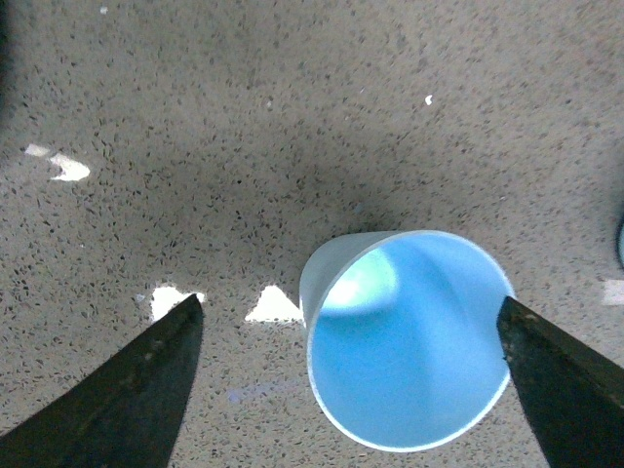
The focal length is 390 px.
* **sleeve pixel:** sleeve not found
